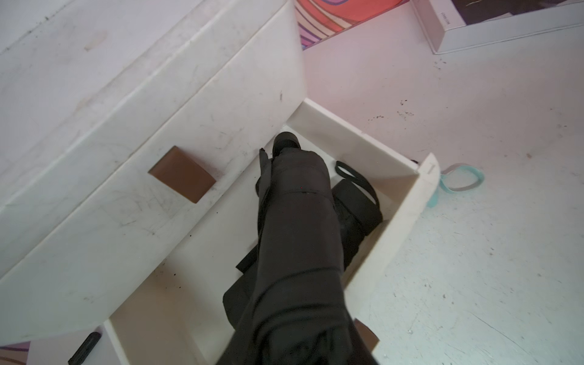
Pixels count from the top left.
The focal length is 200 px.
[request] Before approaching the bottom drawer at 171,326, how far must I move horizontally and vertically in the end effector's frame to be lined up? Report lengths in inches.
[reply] Left 4.6 inches, down 4.5 inches.
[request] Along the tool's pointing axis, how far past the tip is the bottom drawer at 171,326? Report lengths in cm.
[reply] 5.1 centimeters.
